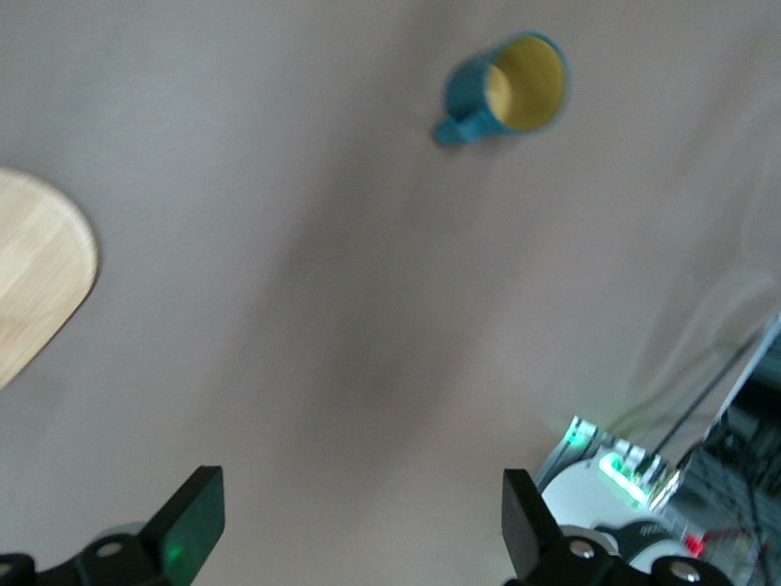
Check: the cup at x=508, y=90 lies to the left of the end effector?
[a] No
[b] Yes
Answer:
a
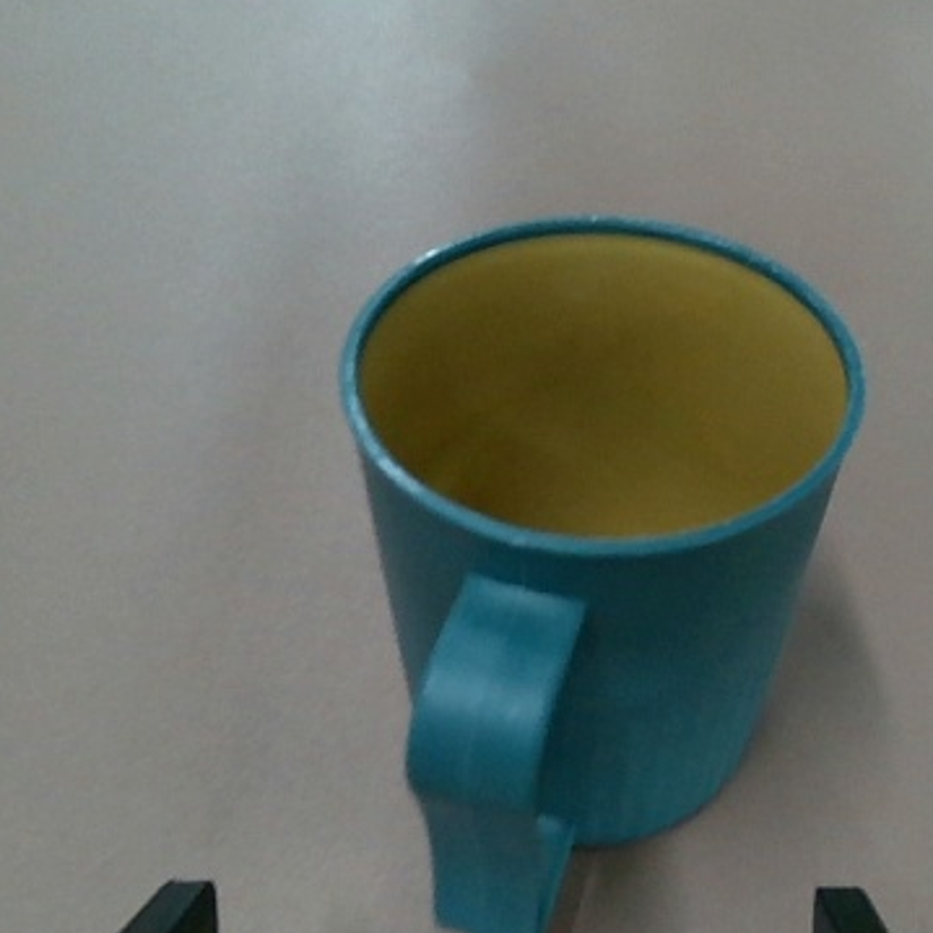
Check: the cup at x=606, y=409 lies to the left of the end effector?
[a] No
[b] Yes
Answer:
a
